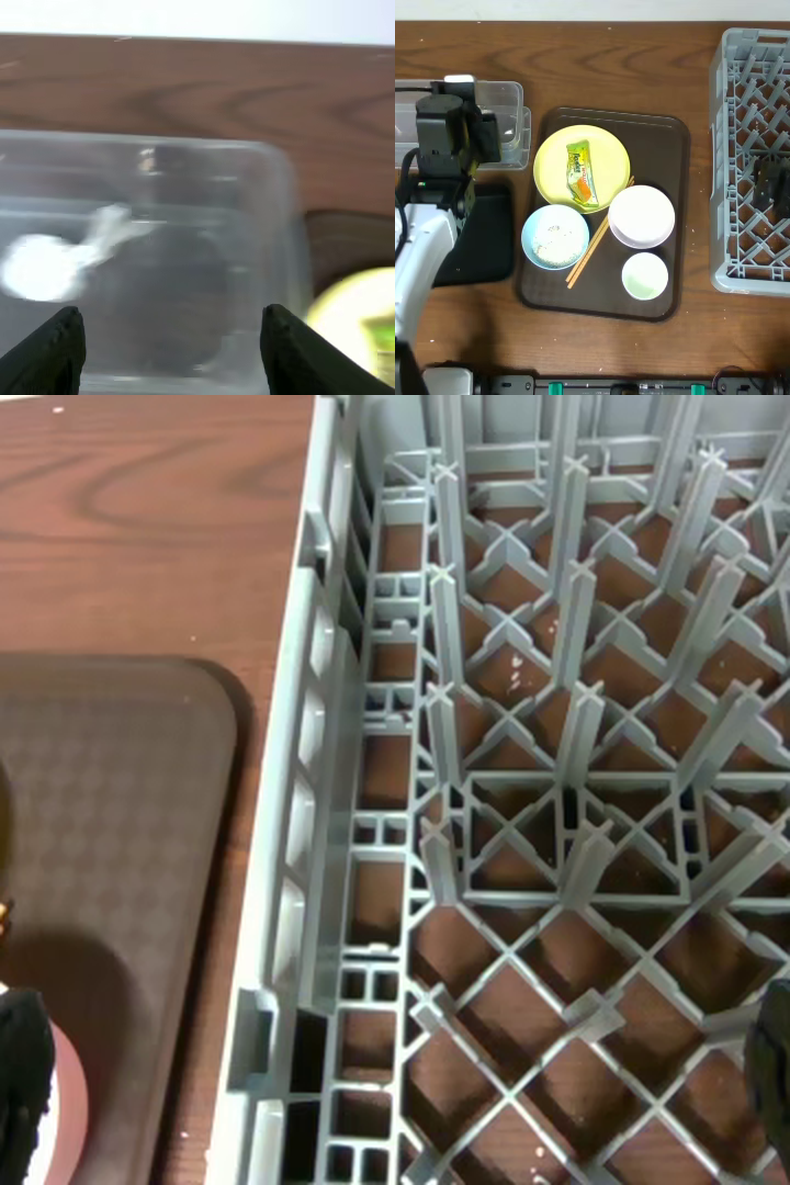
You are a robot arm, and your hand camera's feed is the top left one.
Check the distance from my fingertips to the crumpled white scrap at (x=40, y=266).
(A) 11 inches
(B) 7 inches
B
